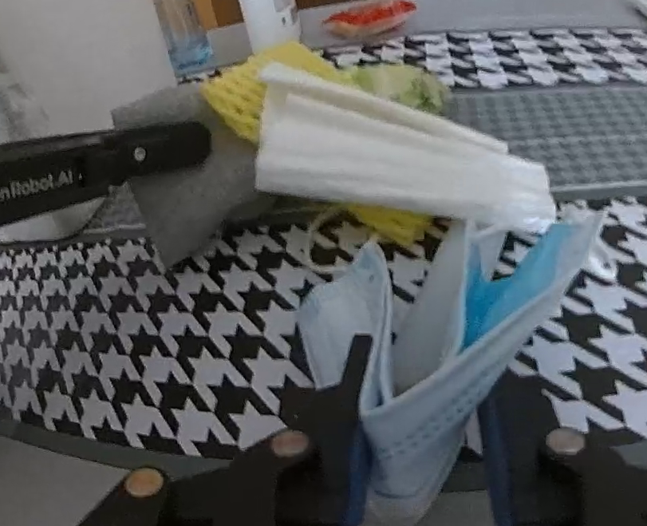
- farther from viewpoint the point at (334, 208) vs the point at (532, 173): the point at (334, 208)
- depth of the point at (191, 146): 19.9 cm
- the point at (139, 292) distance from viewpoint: 22.7 cm
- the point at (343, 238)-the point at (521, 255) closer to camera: the point at (521, 255)
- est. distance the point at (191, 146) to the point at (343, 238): 7.8 cm
